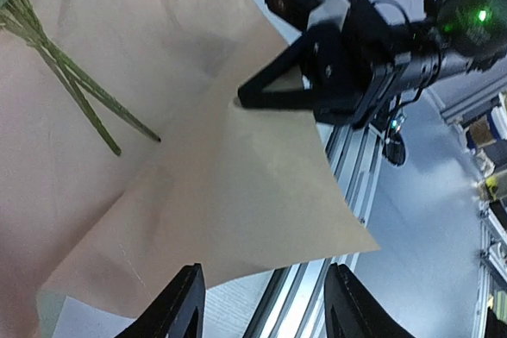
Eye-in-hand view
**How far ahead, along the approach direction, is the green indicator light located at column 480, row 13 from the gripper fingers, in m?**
0.102 metres

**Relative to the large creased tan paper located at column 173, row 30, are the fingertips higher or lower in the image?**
Lower

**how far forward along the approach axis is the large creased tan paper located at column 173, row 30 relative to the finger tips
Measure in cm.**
31.7 centimetres

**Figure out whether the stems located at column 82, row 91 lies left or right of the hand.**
Left

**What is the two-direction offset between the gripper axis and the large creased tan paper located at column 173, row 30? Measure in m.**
0.127 metres to the left, then 0.049 metres up

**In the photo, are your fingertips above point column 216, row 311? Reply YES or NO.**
YES

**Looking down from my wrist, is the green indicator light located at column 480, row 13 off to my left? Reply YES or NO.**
NO

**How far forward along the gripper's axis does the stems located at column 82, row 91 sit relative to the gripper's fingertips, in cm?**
18.8 centimetres

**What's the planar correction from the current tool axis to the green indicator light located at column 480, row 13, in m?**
0.136 metres to the right, then 0.092 metres up

